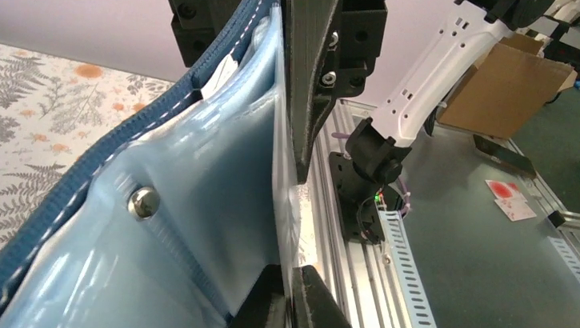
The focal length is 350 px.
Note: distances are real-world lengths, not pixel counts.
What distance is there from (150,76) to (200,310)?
0.774 metres

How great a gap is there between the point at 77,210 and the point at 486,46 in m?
0.471

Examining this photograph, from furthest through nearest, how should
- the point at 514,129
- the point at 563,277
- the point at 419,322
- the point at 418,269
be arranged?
the point at 514,129
the point at 563,277
the point at 418,269
the point at 419,322

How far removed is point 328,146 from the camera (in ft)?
2.303

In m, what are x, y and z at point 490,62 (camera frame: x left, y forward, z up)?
(-0.453, 0.783, 0.231)

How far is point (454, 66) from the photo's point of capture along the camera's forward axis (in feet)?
1.425

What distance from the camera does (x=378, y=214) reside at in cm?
59.2

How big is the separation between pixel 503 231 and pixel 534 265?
73 mm

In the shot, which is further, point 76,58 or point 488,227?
point 76,58

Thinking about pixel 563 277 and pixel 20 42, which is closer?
pixel 563 277

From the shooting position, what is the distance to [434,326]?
18.85 inches

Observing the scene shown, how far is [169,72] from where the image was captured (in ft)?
2.509

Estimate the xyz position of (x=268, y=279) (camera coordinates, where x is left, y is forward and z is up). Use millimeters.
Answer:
(5, 82, -27)

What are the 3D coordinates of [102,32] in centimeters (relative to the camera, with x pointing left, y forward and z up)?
(38.5, 69.7, 27.1)

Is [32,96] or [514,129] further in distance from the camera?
[514,129]

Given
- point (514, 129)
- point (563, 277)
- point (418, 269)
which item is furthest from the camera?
point (514, 129)

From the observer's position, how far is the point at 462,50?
1.387 ft

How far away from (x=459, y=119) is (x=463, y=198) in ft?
0.895

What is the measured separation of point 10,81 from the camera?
56.9cm

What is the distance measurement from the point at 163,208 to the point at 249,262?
0.035 m

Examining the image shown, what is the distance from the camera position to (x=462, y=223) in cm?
64.9

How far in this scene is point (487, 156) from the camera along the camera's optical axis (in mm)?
850
